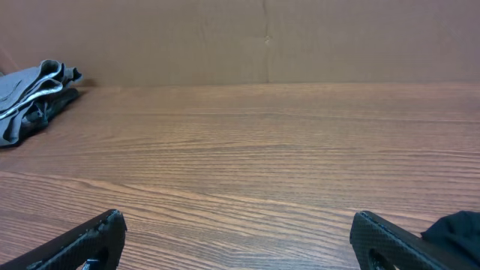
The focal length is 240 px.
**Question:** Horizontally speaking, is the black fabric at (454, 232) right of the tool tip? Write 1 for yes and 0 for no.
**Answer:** 1

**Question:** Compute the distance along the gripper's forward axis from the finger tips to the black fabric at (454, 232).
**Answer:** Roughly 0.103 meters

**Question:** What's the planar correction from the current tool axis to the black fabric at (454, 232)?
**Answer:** Right: 0.210 meters / down: 0.114 meters

